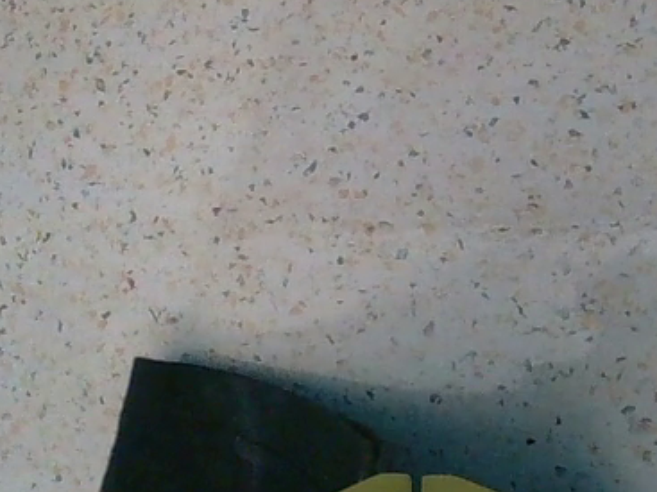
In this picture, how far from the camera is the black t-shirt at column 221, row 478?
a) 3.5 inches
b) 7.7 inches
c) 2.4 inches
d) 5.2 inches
b) 7.7 inches

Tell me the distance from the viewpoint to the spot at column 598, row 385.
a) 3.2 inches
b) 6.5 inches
b) 6.5 inches

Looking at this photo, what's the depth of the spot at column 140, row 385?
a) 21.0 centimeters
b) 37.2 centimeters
a) 21.0 centimeters

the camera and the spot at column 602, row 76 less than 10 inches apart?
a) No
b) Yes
b) Yes

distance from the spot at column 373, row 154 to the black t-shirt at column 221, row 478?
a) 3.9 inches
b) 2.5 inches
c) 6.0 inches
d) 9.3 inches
a) 3.9 inches

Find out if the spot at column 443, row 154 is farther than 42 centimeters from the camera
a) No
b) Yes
a) No

